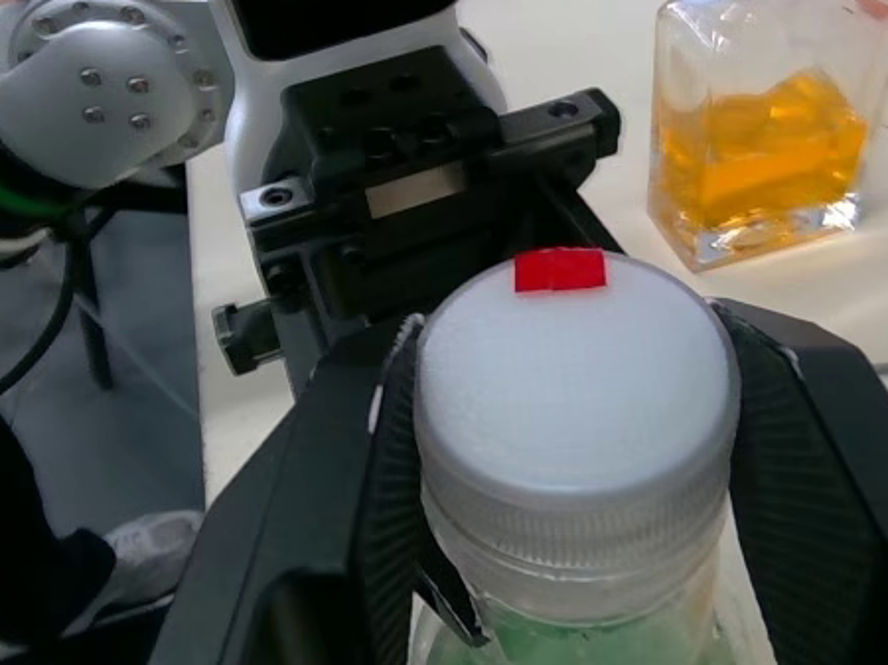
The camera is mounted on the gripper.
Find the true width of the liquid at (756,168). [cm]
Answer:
approx. 9.5 cm
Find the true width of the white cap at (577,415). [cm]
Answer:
approx. 3.3 cm
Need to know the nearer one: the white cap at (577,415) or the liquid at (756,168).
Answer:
the white cap
